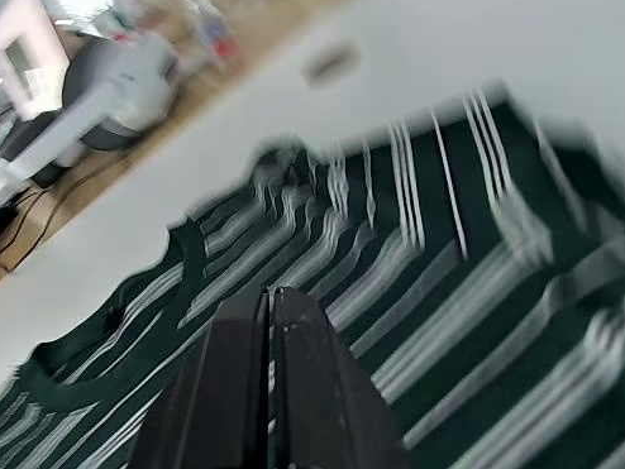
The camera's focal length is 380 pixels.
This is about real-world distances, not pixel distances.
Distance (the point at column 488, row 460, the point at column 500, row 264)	7.1 centimetres
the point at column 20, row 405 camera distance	25.2 centimetres
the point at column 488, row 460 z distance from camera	11.2 centimetres
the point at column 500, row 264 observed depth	15.3 centimetres
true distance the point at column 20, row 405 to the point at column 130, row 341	10.9 centimetres
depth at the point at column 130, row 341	23.7 centimetres
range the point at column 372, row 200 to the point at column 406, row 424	11.7 centimetres
